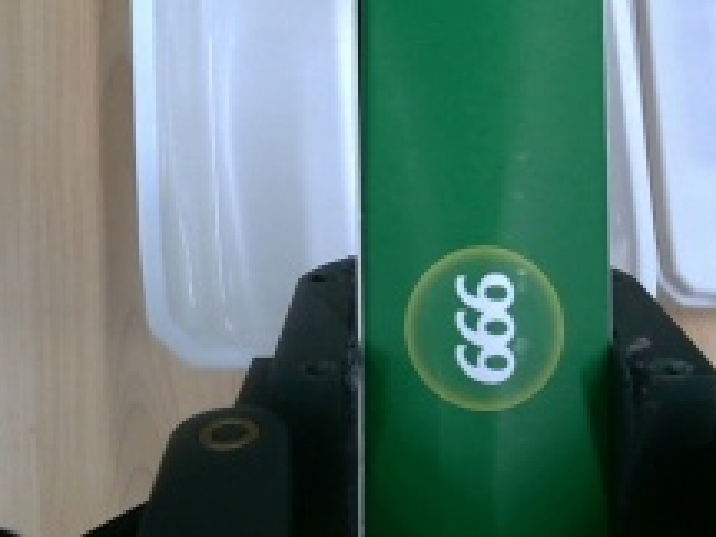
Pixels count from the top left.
**Work out whether point (61,124) or point (316,435) is the more distant one.**
Point (61,124).

**Now find how far point (316,435) is from point (435,54).**
Around 4.5 cm.

**Tell me the distance between point (140,425) and point (498,87).**
Around 30.8 cm.

**Give the depth of point (498,87) relative to the camera.**
Around 8.2 cm.

**closest to cam between point (130,399) and point (435,54)?**
Point (435,54).

**the depth at point (469,422)?**
Around 8.0 cm.

